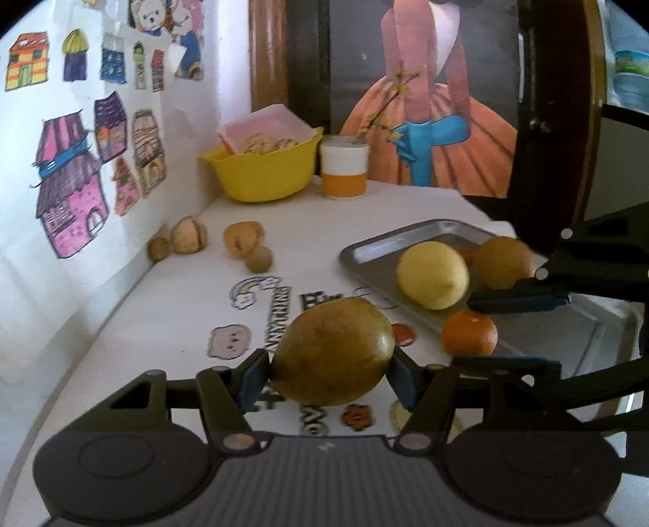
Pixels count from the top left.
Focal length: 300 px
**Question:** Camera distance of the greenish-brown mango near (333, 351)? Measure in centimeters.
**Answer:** About 12.9 centimeters from the camera.

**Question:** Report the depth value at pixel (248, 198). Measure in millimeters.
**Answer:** Depth: 467 millimeters.

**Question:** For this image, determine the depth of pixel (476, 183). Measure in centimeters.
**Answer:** Approximately 83.5 centimeters.

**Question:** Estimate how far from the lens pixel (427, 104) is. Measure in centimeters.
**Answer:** Its depth is about 70.8 centimeters.

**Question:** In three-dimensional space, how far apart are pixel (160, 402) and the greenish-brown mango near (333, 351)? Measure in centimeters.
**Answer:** It's about 7.7 centimeters.

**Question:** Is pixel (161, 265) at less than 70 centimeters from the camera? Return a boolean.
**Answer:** true

